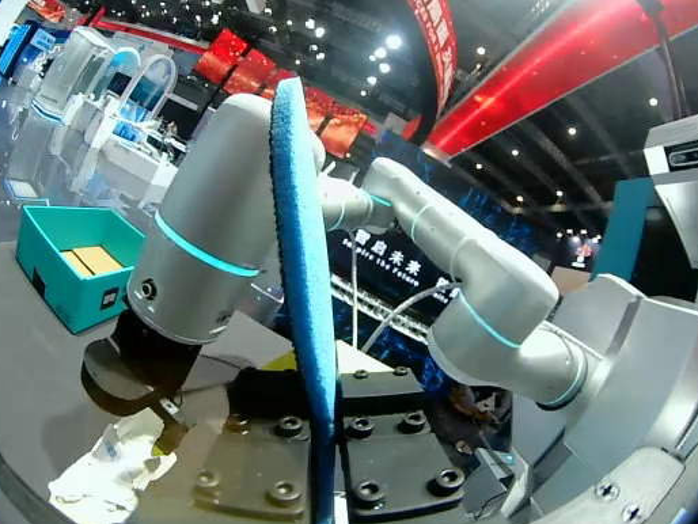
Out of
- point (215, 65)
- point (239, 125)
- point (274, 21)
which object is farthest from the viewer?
point (215, 65)

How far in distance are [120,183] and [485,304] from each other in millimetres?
5118

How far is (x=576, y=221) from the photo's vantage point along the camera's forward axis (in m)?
5.929

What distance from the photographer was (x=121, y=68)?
3148 mm

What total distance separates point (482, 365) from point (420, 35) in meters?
4.740

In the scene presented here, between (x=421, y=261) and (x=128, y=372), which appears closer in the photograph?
(x=128, y=372)

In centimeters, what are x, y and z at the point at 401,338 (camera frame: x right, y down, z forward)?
(48.1, 71.0, 255.8)

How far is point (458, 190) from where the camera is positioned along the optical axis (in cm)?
243.5

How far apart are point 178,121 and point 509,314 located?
6713mm

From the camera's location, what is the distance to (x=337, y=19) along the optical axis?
153.36 inches

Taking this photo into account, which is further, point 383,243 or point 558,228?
point 558,228

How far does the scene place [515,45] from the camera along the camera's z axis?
2985 millimetres

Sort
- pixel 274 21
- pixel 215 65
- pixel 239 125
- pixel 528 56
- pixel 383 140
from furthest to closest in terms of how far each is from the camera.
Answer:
pixel 215 65, pixel 274 21, pixel 528 56, pixel 383 140, pixel 239 125

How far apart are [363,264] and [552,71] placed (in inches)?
142.80

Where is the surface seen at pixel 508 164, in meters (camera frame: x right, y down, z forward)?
(3.931, -2.281, 5.957)

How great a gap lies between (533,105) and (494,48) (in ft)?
3.873

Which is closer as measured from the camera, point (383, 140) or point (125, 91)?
point (383, 140)

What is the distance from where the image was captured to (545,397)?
347 millimetres

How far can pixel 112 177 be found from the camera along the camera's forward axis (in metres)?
3.391

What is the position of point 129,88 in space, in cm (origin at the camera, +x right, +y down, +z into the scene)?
(-408.2, -312.1, 342.0)

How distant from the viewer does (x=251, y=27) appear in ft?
15.043

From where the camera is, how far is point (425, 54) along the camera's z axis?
360.8cm

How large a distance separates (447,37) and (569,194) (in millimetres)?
5006
